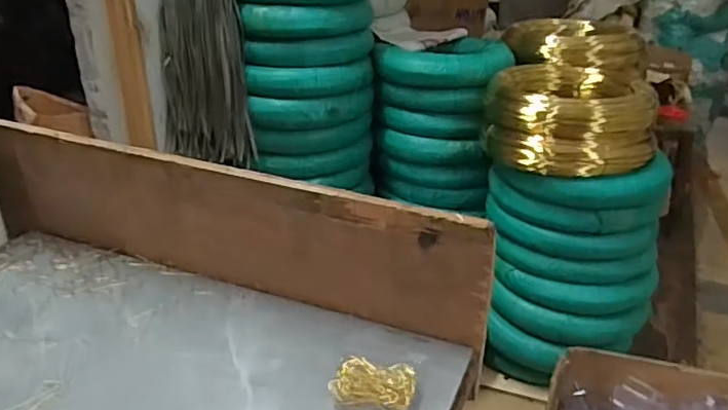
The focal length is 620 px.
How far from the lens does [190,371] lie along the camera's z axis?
606 mm

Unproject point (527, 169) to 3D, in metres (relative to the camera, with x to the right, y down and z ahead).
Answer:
(0.422, -0.093, 1.580)

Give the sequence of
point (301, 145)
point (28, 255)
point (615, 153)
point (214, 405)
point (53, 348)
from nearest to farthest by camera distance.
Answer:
1. point (214, 405)
2. point (53, 348)
3. point (28, 255)
4. point (615, 153)
5. point (301, 145)

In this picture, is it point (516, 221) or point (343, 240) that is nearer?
point (343, 240)

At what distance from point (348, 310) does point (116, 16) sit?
1201 millimetres

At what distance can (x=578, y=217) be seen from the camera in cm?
155.2

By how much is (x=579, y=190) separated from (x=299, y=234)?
1.07 metres

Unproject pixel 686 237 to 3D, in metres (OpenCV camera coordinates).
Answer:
(1.276, 0.130, 2.406)

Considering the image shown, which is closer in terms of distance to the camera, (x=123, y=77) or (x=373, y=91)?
(x=123, y=77)

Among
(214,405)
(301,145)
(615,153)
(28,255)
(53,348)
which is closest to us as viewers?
(214,405)

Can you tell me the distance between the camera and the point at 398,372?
1.840 ft

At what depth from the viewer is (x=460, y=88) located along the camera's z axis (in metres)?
1.70

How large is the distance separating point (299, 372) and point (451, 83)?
1.24 m

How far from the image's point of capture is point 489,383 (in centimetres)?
171.1

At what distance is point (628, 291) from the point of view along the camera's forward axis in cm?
160.1

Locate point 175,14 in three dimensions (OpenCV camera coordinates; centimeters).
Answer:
(-48.7, -49.2, 160.2)

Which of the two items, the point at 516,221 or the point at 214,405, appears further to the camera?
the point at 516,221

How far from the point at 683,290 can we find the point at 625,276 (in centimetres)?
68.5

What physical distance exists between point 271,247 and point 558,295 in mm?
1128

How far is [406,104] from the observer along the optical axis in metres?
1.82

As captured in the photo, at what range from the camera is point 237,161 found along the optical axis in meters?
1.73

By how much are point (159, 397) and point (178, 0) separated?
126.3 centimetres

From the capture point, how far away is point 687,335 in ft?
6.31
